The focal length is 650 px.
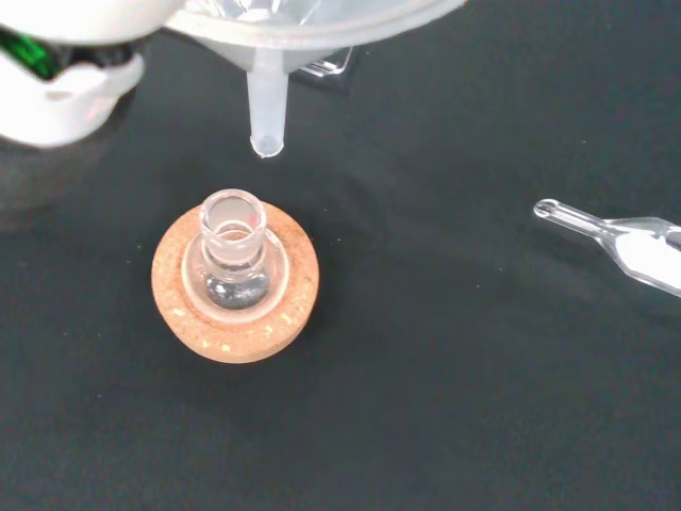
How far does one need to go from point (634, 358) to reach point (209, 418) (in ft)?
0.740

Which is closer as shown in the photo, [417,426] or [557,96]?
[417,426]

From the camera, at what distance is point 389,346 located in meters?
0.336

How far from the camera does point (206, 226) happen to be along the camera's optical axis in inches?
10.02

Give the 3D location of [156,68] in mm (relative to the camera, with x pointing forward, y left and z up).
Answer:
(366, 104, 105)

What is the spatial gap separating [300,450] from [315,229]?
0.114 metres

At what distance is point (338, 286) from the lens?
34.2 centimetres

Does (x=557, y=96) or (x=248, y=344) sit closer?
(x=248, y=344)

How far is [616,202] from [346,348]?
0.182 metres

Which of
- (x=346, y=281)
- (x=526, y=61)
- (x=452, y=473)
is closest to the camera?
(x=452, y=473)

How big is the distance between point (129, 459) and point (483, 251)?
0.209m

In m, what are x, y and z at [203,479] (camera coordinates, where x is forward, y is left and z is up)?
(0.306, 0.065, -0.104)

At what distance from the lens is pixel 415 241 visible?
356 millimetres

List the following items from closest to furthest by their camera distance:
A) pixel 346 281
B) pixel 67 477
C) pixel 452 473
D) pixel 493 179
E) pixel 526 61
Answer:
pixel 67 477 < pixel 452 473 < pixel 346 281 < pixel 493 179 < pixel 526 61

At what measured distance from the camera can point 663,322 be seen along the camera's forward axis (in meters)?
0.361

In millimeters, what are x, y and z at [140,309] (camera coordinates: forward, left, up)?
(325, 101, -26)

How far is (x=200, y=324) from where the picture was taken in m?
0.300

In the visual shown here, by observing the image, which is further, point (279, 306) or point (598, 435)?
point (598, 435)

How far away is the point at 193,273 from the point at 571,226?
8.36 inches

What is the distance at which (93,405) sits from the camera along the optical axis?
309mm

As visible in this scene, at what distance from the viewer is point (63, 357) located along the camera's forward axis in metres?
0.313

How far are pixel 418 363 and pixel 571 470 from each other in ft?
0.303

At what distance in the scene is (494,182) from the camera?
14.69 inches
